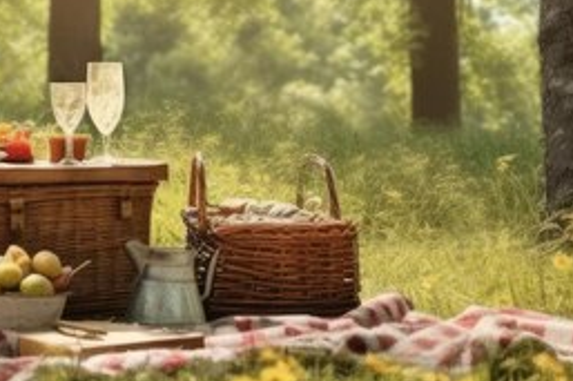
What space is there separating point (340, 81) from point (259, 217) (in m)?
45.0

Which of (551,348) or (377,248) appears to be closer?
(551,348)

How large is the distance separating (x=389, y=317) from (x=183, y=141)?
5.02m

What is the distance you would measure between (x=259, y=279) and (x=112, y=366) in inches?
55.0

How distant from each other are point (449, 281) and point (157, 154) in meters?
3.57

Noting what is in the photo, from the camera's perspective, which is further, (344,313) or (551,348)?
(344,313)

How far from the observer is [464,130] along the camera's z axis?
43.6 ft

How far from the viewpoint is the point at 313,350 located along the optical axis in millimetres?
4644

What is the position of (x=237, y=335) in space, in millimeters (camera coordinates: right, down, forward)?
(-173, 509, 5085)

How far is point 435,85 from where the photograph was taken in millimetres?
15343

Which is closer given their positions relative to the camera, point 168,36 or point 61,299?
point 61,299

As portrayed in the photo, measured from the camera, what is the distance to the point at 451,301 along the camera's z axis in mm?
5922

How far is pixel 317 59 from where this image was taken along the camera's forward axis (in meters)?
52.4

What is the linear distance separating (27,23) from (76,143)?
66.5ft

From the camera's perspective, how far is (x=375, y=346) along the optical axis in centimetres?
486

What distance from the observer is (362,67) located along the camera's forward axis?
53954 mm

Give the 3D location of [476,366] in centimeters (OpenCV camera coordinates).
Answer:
(59, 55, 452)

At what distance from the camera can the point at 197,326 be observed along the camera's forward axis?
5.47m

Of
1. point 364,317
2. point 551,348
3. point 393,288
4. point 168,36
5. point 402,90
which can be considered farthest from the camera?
point 168,36

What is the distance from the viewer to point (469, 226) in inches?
315

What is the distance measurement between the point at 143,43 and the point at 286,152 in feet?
126

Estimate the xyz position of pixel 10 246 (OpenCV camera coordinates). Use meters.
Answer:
(-1.08, 0.22, 5.58)

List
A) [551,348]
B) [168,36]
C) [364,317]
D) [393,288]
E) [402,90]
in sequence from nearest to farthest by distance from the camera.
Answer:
[551,348] → [364,317] → [393,288] → [402,90] → [168,36]
